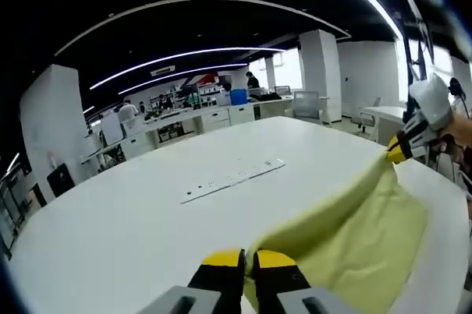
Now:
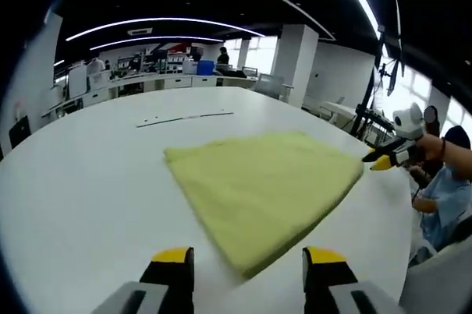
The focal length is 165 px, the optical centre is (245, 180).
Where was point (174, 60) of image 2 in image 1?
[206, 91]
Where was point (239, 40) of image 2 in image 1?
[262, 60]
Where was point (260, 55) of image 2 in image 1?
[287, 71]
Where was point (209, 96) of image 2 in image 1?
[252, 139]
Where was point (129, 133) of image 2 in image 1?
[173, 215]
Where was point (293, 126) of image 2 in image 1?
[351, 169]
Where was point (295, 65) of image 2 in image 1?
[324, 74]
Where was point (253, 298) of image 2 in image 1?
out of view
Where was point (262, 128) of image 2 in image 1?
[321, 185]
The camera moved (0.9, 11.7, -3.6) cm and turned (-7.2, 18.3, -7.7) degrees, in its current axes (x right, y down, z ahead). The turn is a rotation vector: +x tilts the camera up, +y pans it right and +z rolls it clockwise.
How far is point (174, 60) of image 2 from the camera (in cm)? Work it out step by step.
Match in image 1: (206, 91)
Lens distortion: too large to triangulate
Depth by eye ≈ 406.6 cm
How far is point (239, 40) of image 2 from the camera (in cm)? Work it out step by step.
Match in image 1: (262, 60)
Lens distortion: too large to triangulate
Depth by eye ≈ 482.1 cm
